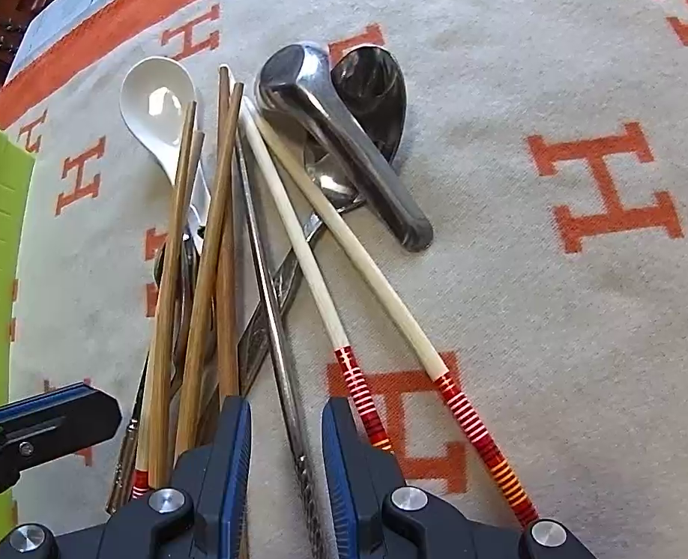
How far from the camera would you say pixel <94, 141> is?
25.4 centimetres
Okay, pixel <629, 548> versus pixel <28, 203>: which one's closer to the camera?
pixel <629, 548>
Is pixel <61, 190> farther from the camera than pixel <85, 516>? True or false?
true
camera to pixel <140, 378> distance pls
18.8 centimetres
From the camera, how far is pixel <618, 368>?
12.3 centimetres
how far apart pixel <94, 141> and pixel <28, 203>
7.8 centimetres
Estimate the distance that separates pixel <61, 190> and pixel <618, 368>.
31.1 centimetres
